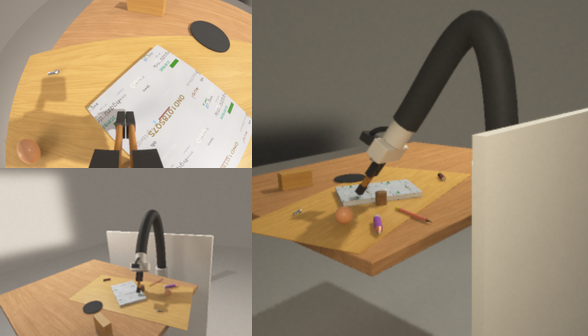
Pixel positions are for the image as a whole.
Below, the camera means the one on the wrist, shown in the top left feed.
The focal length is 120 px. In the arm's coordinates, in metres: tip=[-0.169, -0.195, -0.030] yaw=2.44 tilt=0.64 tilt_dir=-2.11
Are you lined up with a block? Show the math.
Block: pixel (146, 2)
Going straight down, the gripper lands at: (126, 119)
Gap right in the image ≈ 0.049 m
Gap up in the image ≈ 0.242 m
Image right, in the arm's axes = (cos(yaw), sin(yaw)) = (cos(2.44), sin(2.44)) = (-0.764, 0.645)
Image up, in the arm's axes = (-sin(yaw), cos(yaw)) = (-0.645, -0.764)
Move = gap right * image right + gap up * image up = 0.049 * (-0.764, 0.645) + 0.242 * (-0.645, -0.764) = (-0.194, -0.153) m
Target = tip + move = (-0.169, -0.195) + (-0.194, -0.153) = (-0.363, -0.348) m
Length of the move = sqrt((-0.194)^2 + (-0.153)^2) = 0.247 m
Lined up (within 0.02 m)? 0.247 >= 0.02, so no
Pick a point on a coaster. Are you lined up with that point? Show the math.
Coaster: pixel (210, 36)
Going straight down, the gripper lands at: (126, 119)
Gap right in the image ≈ 0.178 m
Gap up in the image ≈ 0.152 m
Image right, in the arm's axes = (cos(yaw), sin(yaw)) = (cos(2.44), sin(2.44)) = (-0.764, 0.645)
Image up, in the arm's axes = (-sin(yaw), cos(yaw)) = (-0.645, -0.764)
Move = gap right * image right + gap up * image up = 0.178 * (-0.764, 0.645) + 0.152 * (-0.645, -0.764) = (-0.234, -0.001) m
Target = tip + move = (-0.169, -0.195) + (-0.234, -0.001) = (-0.403, -0.196) m
Length of the move = sqrt((-0.234)^2 + (-0.001)^2) = 0.234 m
Lined up (within 0.02 m)? 0.234 >= 0.02, so no
